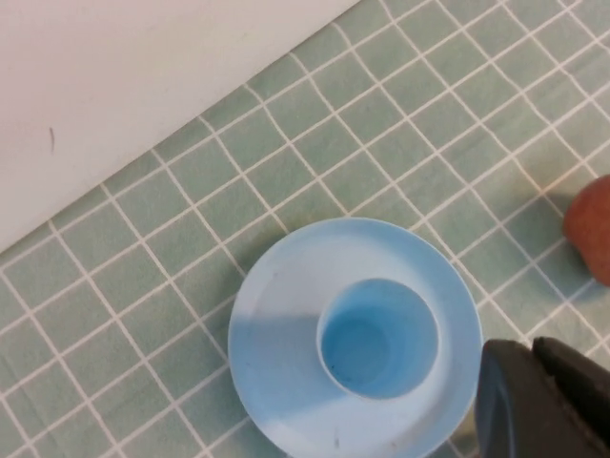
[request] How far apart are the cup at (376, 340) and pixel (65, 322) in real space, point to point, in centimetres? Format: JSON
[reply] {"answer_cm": 25.4}
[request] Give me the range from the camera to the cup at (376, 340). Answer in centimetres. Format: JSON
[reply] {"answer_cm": 47.0}
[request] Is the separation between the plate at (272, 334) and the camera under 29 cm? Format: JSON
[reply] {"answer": false}
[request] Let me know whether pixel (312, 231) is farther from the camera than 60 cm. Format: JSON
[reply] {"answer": false}
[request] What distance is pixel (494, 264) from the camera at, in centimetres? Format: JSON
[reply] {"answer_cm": 51.1}
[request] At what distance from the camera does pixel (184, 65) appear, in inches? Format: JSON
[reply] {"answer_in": 18.0}
